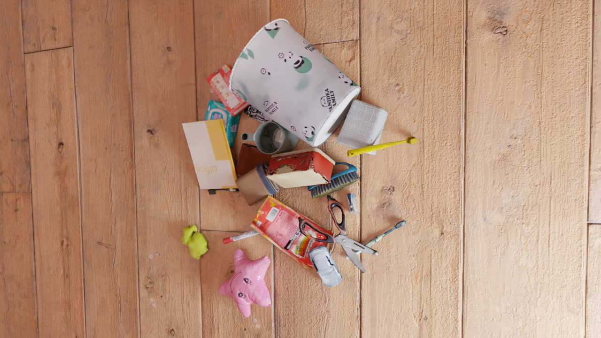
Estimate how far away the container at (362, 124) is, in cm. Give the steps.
Endpoints: (370, 103), (353, 148)
True size ≈ 11.9 cm
Size in the image = √((370 − 353)² + (148 − 103)²) = 48 px
Focal length ≈ 430 px
Distance = focal length × true size / size in the image = 430 × 11.9 / 48 = 106.6 cm
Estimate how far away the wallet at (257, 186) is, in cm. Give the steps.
Endpoints: (246, 202), (278, 185)
True size ≈ 10.0 cm
Size in the image = √((278 − 246)² + (202 − 185)²) = 36 px
Distance = focal length × true size / size in the image = 430 × 10.0 / 36 = 119.4 cm
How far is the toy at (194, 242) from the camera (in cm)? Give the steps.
Endpoints: (184, 227), (203, 254)
True size ≈ 10.1 cm
Size in the image = √((203 − 184)² + (254 − 227)²) = 33 px
Distance = focal length × true size / size in the image = 430 × 10.1 / 33 = 131.6 cm
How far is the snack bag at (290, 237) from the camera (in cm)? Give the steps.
Endpoints: (260, 207), (325, 246)
True size ≈ 20.6 cm
Size in the image = √((325 − 260)² + (246 − 207)²) = 76 px
Distance = focal length × true size / size in the image = 430 × 20.6 / 76 = 116.6 cm
